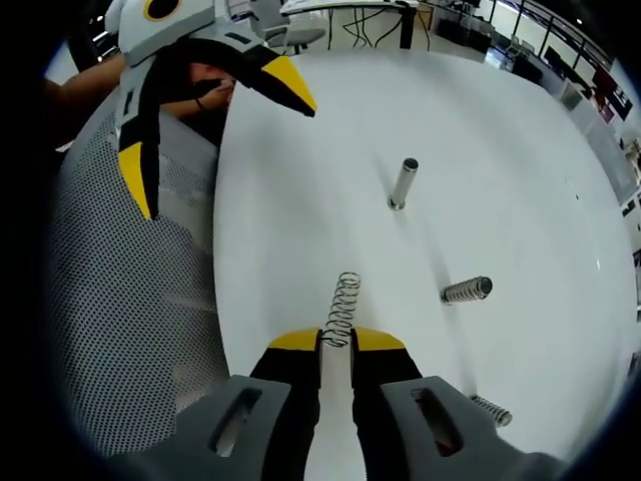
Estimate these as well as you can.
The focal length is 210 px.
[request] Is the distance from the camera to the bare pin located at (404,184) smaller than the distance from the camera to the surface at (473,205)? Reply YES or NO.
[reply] YES
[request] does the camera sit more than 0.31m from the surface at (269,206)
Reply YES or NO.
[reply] NO
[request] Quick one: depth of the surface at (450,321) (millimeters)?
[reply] Approximately 150mm.
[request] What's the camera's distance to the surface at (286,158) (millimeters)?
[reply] 226mm from the camera.
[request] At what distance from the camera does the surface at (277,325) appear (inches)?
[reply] Its depth is about 6.4in.
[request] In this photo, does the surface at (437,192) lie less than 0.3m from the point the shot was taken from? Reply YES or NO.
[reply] YES
